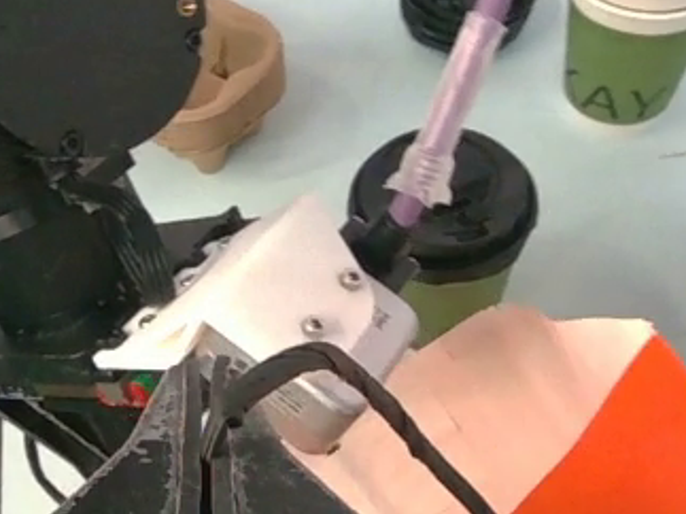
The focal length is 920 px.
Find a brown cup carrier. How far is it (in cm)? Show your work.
Pixel: (236, 94)
Edges: (199, 169), (256, 14)
Size in the image = sqrt((256 - 199)^2 + (169 - 14)^2) = 165 px
True size: about 10.8 cm
Depth = focal length * true size / size in the image = 920 * 10.8 / 165 = 60.2 cm
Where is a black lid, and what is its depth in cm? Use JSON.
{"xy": [468, 238], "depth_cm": 41.9}
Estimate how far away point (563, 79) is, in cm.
61.8
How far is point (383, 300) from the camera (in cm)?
22.8
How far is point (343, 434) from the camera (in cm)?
22.6
